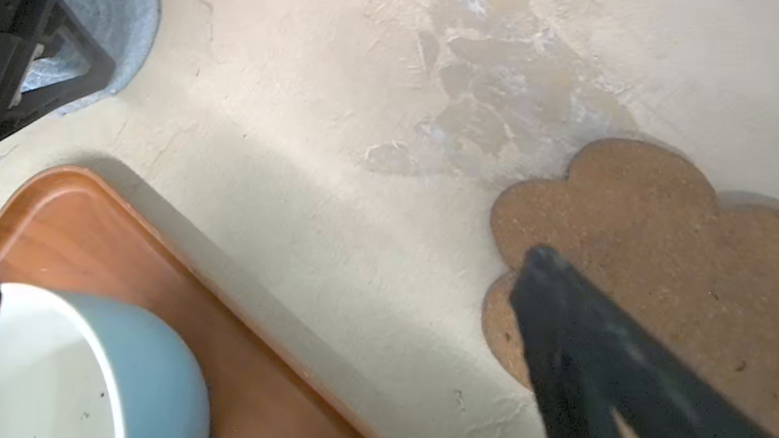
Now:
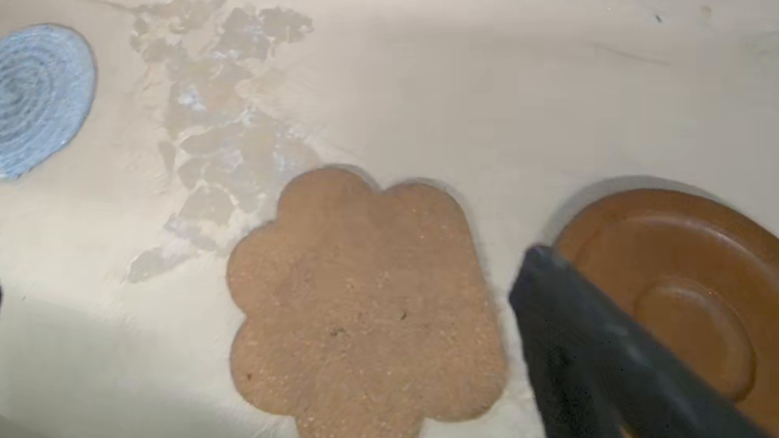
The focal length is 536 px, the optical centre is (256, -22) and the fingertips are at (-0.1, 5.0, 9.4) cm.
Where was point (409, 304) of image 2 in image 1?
[752, 357]
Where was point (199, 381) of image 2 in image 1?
[436, 310]
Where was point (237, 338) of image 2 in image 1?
[495, 289]
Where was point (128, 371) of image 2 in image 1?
[352, 261]
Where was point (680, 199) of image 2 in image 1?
out of view
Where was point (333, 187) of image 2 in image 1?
[660, 171]
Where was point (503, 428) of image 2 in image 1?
out of view
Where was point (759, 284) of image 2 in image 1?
out of view
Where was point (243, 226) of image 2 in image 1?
[517, 166]
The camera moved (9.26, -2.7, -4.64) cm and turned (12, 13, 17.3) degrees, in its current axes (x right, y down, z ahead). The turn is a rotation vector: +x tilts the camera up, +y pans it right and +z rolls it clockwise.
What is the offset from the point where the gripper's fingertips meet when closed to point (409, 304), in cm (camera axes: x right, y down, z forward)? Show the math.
In image 1: (752, 357)
Lens distortion: small
Corrected for the turn = (752, 357) rotated by (-12, -13, -17.3) degrees = (706, 304)
Disparity in x = 706 - 409 = 297 px
Pixels from centre = 706 - 256 = 450 px
Depth = (focal length * move right - pixels from centre * move ahead) / disparity = (536 * 9.26 - 450 * (-4.64)) / 297 = (4963.36 - (-2088)) / 297 = 7051.36 / 297 = 23.7 cm
Right of the camera ~ 6.8 cm
Down from the camera ~ 13.5 cm
From the fingertips = (right, down, depth) - fingertips = (6.8, 13.5, 23.7) - (-0.1, 5.0, 9.4) = (6.9, 8.5, 14.3) cm
Is that point where the fingertips would close? no
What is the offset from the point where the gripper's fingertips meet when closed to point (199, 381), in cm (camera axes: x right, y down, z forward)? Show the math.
In image 1: (436, 310)
Lens distortion: small
Corrected for the turn = (436, 310) rotated by (-12, -13, -17.3) degrees = (439, 394)
Disparity in x = 439 - 199 = 240 px
Pixels from centre = 439 - 256 = 183 px
Depth = (focal length * move right - pixels from centre * move ahead) / disparity = (536 * 9.26 - 183 * (-4.64)) / 240 = (4963.36 - (-849.12)) / 240 = 5812.48 / 240 = 24.2 cm
Right of the camera ~ -2.6 cm
Down from the camera ~ 17.0 cm
From the fingertips = (right, down, depth) - fingertips = (-2.6, 17.0, 24.2) - (-0.1, 5.0, 9.4) = (-2.5, 12.0, 14.8) cm
Is that point where the fingertips would close? no
